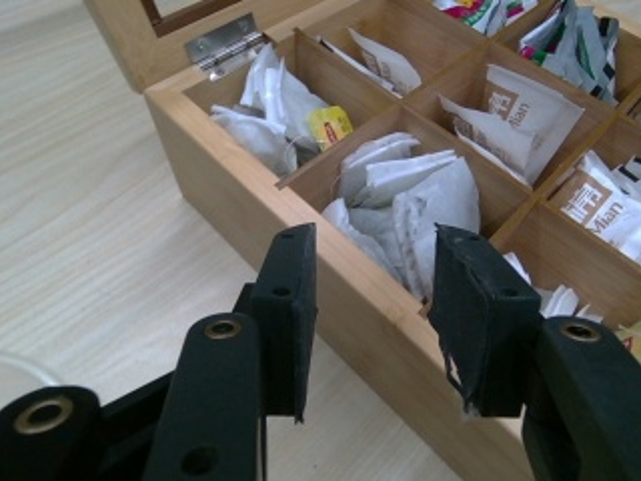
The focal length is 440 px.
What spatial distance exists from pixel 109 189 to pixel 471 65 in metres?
0.21

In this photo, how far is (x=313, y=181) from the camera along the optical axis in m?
0.17

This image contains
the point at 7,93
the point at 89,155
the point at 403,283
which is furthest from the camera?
the point at 7,93

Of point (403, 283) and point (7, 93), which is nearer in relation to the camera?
point (403, 283)

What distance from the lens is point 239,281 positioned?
226 mm

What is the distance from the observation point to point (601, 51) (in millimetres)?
201

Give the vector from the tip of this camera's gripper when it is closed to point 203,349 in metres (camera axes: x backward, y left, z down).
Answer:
(0.046, 0.033, 0.009)

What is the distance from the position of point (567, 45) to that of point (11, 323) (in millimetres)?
308

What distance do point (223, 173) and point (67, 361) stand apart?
11.7 centimetres

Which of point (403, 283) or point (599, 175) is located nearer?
point (403, 283)

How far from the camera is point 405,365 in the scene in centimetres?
15.0

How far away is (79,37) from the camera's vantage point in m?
0.33

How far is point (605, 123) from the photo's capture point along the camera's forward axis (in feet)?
0.61

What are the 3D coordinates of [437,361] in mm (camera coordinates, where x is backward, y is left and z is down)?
(-131, -36, 37)

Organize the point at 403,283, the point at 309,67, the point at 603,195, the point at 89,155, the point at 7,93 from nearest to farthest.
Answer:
the point at 403,283 → the point at 603,195 → the point at 309,67 → the point at 89,155 → the point at 7,93

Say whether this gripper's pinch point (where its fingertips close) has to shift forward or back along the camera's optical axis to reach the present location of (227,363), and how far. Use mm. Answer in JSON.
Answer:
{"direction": "back", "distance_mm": 49}

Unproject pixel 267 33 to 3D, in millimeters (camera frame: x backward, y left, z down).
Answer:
(-215, 26, -102)

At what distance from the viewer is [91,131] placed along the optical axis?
28.0cm

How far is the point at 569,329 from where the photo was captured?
69mm

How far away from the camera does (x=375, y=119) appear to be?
0.18 metres

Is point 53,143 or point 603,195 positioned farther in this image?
point 53,143

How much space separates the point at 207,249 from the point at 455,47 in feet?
0.56

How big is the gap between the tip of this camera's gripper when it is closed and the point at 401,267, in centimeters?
5.5

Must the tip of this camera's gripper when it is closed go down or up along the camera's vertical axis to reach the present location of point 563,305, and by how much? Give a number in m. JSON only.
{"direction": "down", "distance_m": 0.019}

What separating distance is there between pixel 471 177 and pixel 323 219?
0.218 feet

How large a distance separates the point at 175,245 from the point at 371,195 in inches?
4.58

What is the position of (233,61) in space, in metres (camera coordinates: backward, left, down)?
(-0.206, 0.041, -0.084)
